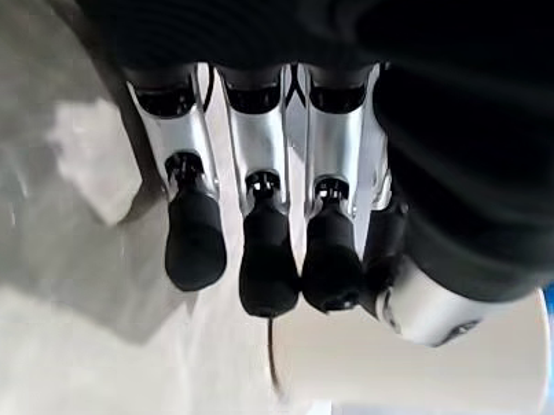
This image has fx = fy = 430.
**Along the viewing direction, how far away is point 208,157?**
139 millimetres

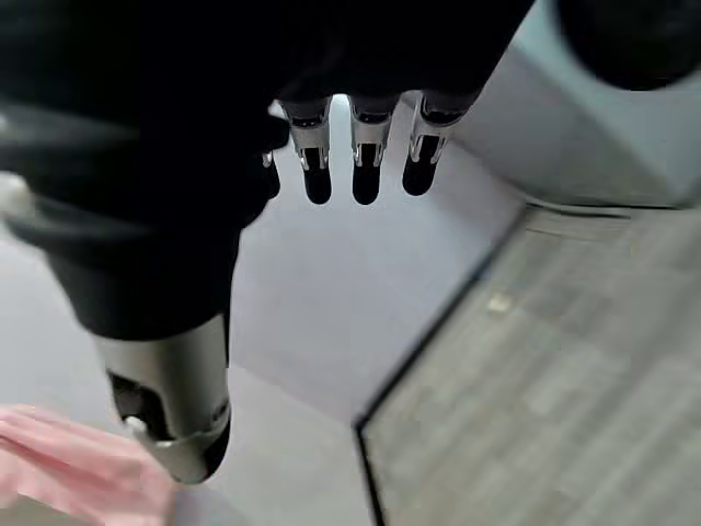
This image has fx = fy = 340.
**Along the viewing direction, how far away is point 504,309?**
1055 millimetres

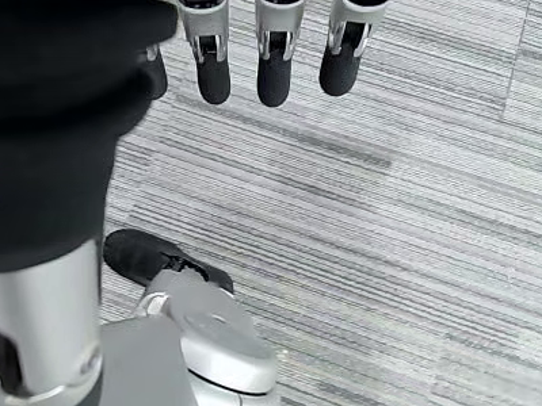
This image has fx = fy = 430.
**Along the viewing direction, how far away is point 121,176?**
601 millimetres

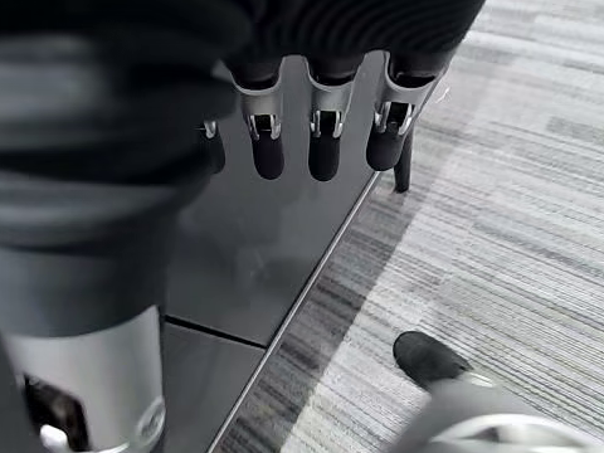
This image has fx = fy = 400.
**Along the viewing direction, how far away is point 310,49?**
91 millimetres

